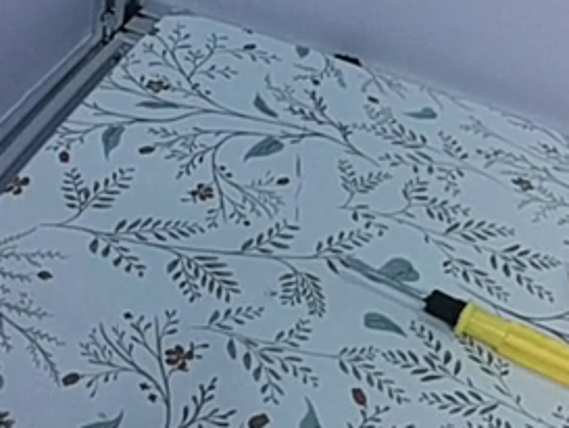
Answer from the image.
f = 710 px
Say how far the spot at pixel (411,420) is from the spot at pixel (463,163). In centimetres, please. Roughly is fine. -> 22 centimetres.
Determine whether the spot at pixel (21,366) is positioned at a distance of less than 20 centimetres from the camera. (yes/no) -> No.
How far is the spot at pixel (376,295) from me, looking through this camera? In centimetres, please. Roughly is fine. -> 37 centimetres.
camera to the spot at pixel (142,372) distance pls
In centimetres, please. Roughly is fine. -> 31 centimetres.
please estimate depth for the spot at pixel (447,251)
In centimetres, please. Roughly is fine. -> 41 centimetres.
